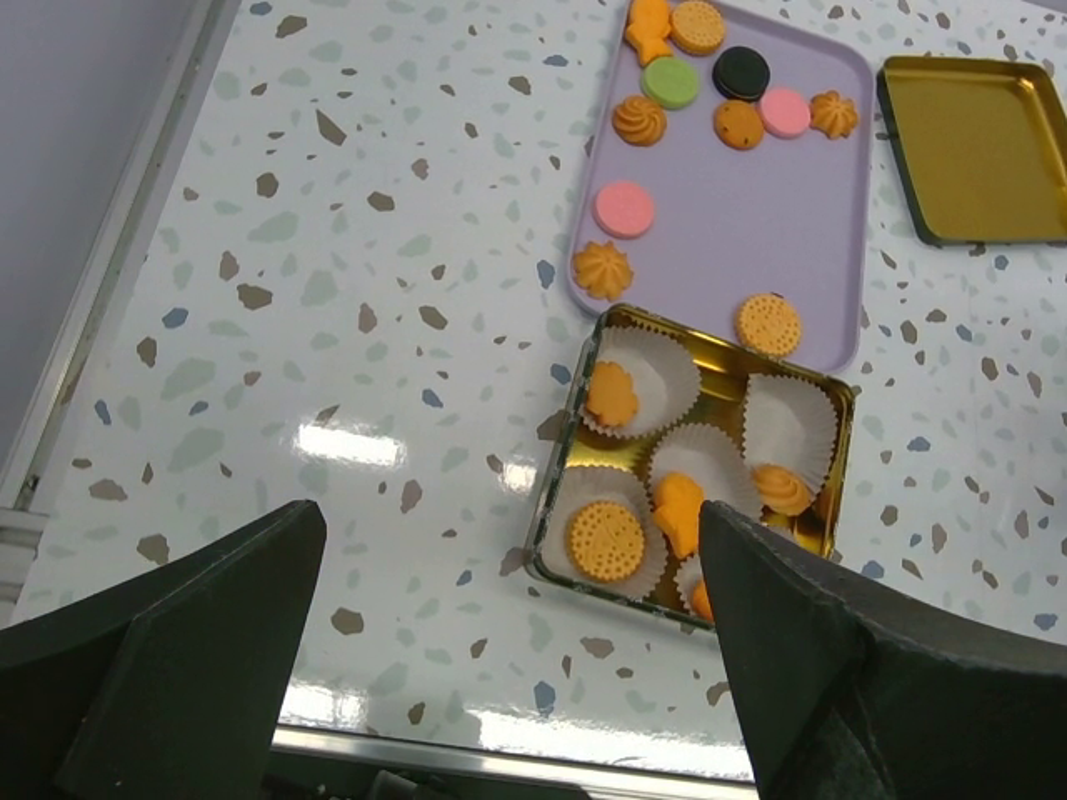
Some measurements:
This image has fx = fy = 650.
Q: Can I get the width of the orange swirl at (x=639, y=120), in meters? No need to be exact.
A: About 0.04 meters across.
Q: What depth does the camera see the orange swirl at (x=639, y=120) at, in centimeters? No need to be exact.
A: Around 48 centimeters.
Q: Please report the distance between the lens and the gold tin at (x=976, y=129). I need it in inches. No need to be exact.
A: I'd estimate 22 inches.
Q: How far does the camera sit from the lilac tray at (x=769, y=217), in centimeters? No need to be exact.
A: Its depth is about 49 centimeters.
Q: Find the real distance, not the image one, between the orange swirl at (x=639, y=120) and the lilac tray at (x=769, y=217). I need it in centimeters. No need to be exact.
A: Estimated: 12 centimeters.
